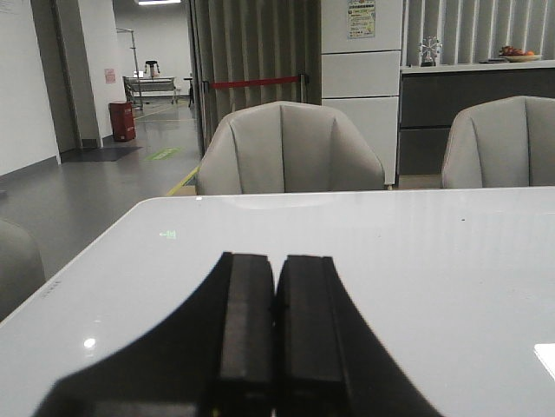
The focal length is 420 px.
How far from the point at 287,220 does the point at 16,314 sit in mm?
428

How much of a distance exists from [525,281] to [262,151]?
77.3cm

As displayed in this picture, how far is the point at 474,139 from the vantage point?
1048 millimetres

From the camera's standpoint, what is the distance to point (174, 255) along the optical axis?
2.105 feet

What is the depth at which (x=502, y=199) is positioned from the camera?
2.713 feet

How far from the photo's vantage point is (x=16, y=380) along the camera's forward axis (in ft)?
1.288

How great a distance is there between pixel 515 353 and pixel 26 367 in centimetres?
46.4

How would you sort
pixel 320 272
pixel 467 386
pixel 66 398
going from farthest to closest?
pixel 467 386, pixel 320 272, pixel 66 398

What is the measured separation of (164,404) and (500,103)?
1202 millimetres

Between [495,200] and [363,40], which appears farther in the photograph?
[363,40]

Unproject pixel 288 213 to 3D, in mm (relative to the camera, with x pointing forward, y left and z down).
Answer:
(803, -19, 45)

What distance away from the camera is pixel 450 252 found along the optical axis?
614 millimetres

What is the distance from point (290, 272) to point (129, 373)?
48 mm

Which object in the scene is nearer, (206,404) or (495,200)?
(206,404)

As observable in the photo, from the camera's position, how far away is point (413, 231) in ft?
2.278

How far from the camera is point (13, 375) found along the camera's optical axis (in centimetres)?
39.9

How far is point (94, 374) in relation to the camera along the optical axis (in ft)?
0.216

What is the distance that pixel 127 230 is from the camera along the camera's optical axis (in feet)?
2.465

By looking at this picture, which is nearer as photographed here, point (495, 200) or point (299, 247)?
point (299, 247)

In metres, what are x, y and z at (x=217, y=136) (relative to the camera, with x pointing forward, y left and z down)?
(1.146, 0.165, -0.141)

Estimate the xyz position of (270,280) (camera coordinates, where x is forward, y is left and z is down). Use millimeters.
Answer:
(105, 2, 22)

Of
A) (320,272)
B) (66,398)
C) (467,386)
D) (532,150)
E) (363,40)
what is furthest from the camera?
(363,40)

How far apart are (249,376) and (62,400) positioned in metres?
0.029
